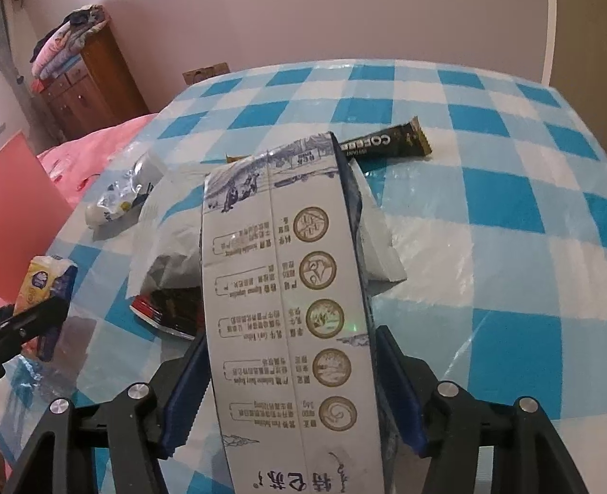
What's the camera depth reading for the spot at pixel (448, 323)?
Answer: 12.7 cm
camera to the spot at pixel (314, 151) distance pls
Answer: 9.5 cm
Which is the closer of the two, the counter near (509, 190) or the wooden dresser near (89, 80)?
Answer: the counter
